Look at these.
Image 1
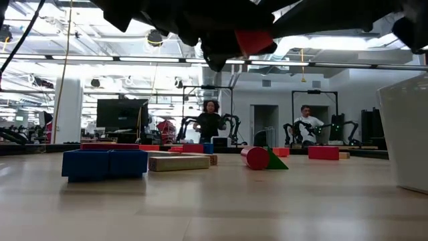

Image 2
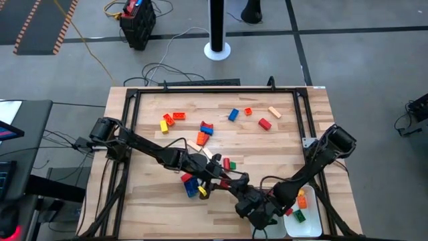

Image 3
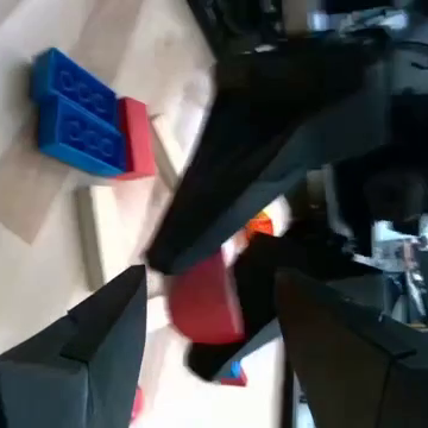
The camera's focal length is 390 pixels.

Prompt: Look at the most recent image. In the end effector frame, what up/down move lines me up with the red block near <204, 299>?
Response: Around 0.007 metres down, I think.

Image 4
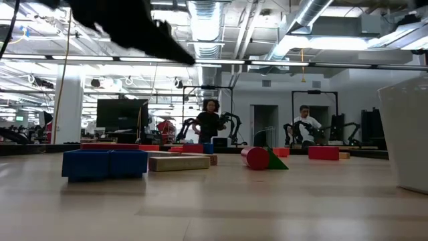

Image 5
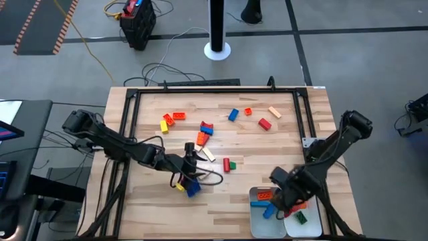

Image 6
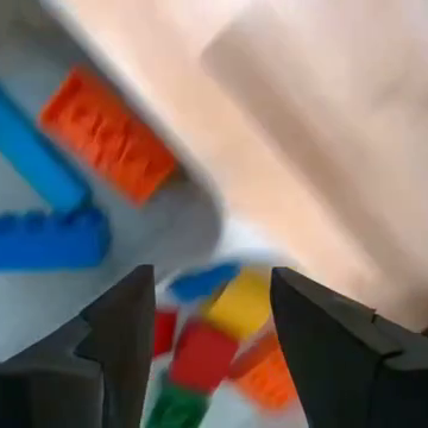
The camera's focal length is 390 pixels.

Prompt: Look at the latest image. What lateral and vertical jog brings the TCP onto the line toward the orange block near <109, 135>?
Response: The move is 0.045 metres to the left and 0.027 metres up.

